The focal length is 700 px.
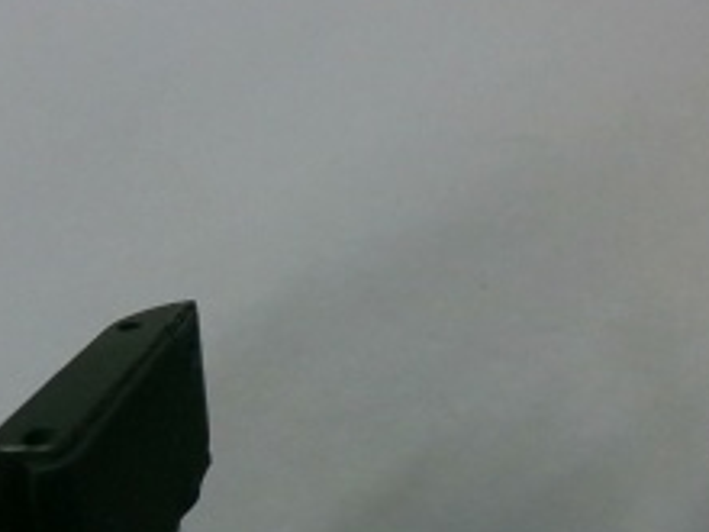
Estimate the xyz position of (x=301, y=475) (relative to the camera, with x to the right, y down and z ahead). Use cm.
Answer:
(-1.0, 4.1, 13.6)

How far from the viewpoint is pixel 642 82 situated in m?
0.17

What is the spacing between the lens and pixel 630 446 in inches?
4.87

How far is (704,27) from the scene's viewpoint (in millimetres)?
175

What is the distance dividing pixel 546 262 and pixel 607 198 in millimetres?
22

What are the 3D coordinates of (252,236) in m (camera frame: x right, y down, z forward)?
(-0.024, -0.007, 0.172)

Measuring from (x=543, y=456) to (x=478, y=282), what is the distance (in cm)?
4.0

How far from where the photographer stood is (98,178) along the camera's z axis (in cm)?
19.6

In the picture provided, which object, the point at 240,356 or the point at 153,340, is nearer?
the point at 153,340

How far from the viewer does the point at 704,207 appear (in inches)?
5.78

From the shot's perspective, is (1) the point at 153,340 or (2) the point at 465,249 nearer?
(1) the point at 153,340

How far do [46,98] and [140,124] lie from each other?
38 mm

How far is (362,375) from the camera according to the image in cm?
14.5

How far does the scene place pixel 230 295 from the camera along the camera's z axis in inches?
6.45

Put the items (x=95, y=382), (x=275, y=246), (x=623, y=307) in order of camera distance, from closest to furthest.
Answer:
(x=95, y=382), (x=623, y=307), (x=275, y=246)

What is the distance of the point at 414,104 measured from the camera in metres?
0.18

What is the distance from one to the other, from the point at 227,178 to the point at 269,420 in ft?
0.23

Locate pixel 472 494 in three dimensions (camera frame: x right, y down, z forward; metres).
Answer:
(0.022, 0.042, 0.126)

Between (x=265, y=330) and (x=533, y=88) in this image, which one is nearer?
(x=265, y=330)

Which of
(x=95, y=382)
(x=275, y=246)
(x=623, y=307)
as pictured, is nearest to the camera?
(x=95, y=382)

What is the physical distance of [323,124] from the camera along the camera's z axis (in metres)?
0.19

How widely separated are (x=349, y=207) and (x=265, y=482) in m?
0.07

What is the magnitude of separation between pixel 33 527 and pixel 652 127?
150 millimetres
